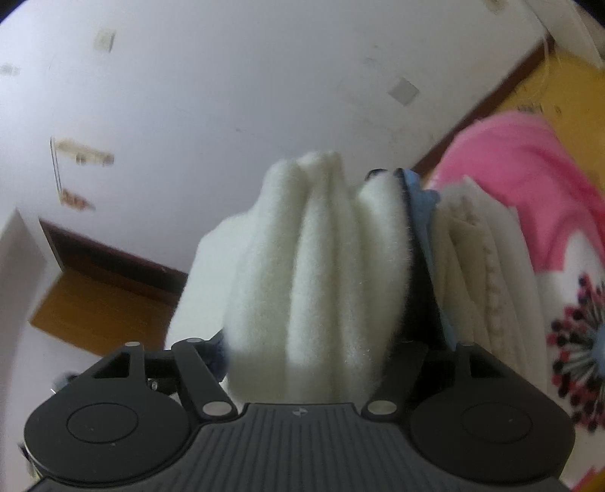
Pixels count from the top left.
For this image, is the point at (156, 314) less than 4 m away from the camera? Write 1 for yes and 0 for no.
1
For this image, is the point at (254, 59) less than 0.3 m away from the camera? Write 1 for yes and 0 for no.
0
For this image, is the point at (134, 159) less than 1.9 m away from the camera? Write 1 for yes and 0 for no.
1
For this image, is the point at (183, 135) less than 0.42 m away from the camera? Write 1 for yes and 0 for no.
0
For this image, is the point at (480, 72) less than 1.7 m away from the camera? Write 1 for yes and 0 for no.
1
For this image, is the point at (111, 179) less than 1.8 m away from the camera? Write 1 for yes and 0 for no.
1
